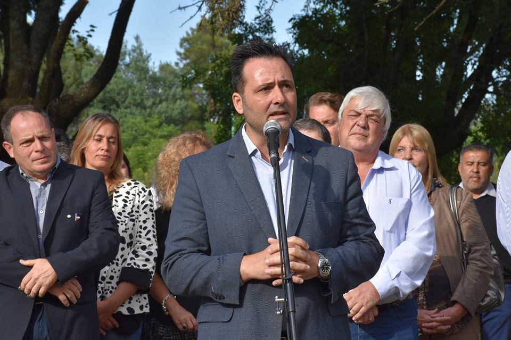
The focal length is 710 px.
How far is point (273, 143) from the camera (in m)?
3.049
